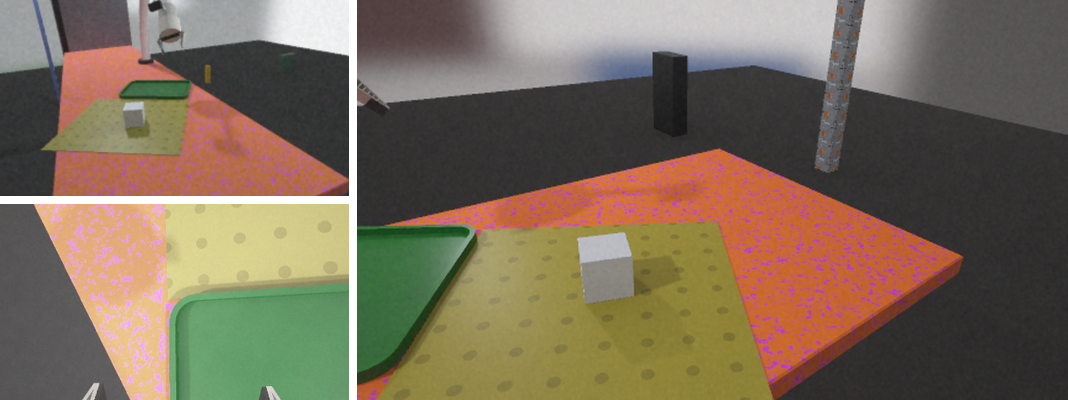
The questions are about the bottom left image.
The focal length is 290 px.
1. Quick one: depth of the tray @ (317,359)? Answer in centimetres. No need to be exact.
It's 26 centimetres away.
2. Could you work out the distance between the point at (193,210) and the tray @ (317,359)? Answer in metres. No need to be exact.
Roughly 0.19 metres in a straight line.
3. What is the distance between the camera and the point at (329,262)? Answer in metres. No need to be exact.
Around 0.26 metres.
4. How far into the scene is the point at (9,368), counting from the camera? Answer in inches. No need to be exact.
About 51 inches from the camera.
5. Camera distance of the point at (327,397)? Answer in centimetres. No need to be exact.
Depth: 25 centimetres.
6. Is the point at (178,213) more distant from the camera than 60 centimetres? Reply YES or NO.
NO
